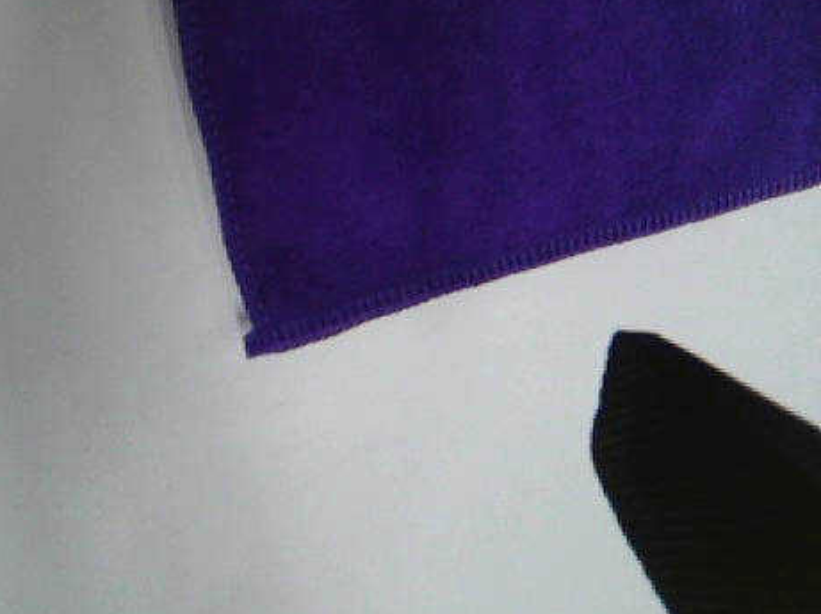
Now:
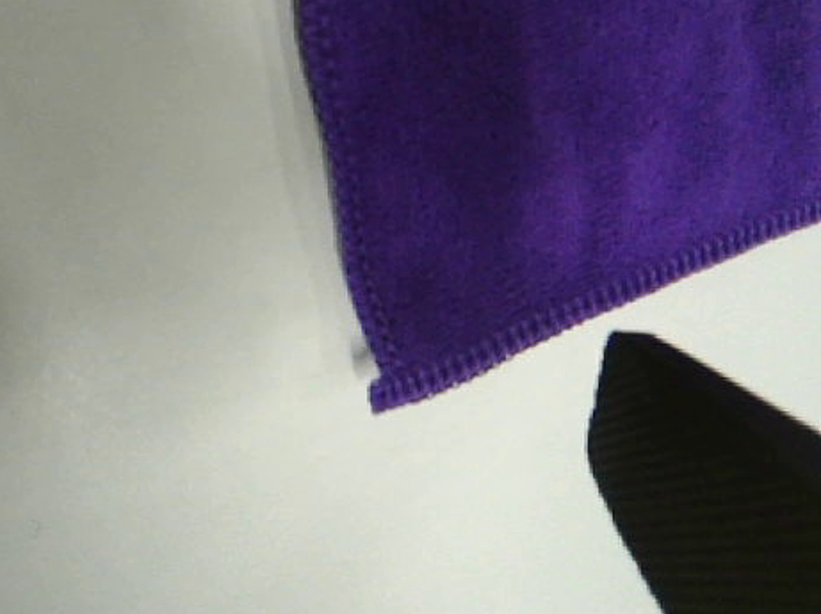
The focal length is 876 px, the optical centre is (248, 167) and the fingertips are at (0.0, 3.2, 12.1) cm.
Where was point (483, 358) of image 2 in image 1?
[334, 323]
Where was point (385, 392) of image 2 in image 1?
[255, 342]
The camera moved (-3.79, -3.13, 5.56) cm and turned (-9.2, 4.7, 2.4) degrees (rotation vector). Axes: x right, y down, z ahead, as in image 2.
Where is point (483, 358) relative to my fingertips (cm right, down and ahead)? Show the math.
Same point in image 1: (334, 323)
Lens distortion: small
With the camera's turn undone = (334, 323) rotated by (9.2, -4.7, -2.4) degrees = (264, 178)
Parallax in x = 264 - 483 = -219 px
Pixels from centre = 264 - 248 = 16 px
Depth = (focal length * move right - pixels from centre * move ahead) / parallax = (876 * (-3.79) - 16 * 5.56) / (-219) = (-3320.04 - 88.96) / (-219) = -3409 / (-219) = 15.6 cm
Right of the camera = (x - centre x) * depth / focal length = (483 - 248) * 15.6 / 876 = 4.2 cm
Down from the camera = (y - centre y) * depth / focal length = (358 - 167) * 15.6 / 876 = 3.4 cm
From the fingertips = (right, down, depth) - fingertips = (4.2, 3.4, 15.6) - (0.0, 3.2, 12.1) = (4.2, 0.2, 3.5) cm
Between the fingers? no
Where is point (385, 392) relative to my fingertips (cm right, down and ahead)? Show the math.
Same point in image 1: (255, 342)
Lens distortion: small
With the camera's turn undone = (255, 342) rotated by (9.2, -4.7, -2.4) degrees = (188, 200)
Parallax in x = 188 - 385 = -197 px
Pixels from centre = 188 - 248 = -60 px
Depth = (focal length * move right - pixels from centre * move ahead) / parallax = (876 * (-3.79) - (-60) * 5.56) / (-197) = (-3320.04 - (-333.6)) / (-197) = -2986.44 / (-197) = 15.2 cm
Right of the camera = (x - centre x) * depth / focal length = (385 - 248) * 15.2 / 876 = 2.4 cm
Down from the camera = (y - centre y) * depth / focal length = (392 - 167) * 15.2 / 876 = 3.9 cm
From the fingertips = (right, down, depth) - fingertips = (2.4, 3.9, 15.2) - (0.0, 3.2, 12.1) = (2.4, 0.7, 3.1) cm
Between the fingers? no
